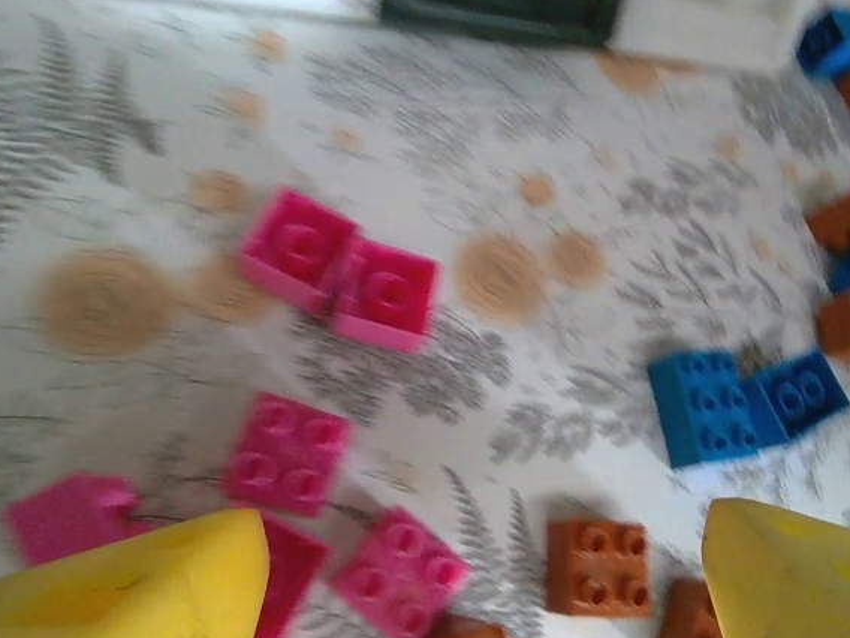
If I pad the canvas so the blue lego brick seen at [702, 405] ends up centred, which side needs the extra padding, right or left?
right
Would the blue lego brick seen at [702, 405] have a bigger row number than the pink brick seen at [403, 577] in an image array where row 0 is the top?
no
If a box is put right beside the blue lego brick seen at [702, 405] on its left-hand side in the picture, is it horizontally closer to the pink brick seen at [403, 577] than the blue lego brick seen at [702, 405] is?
yes
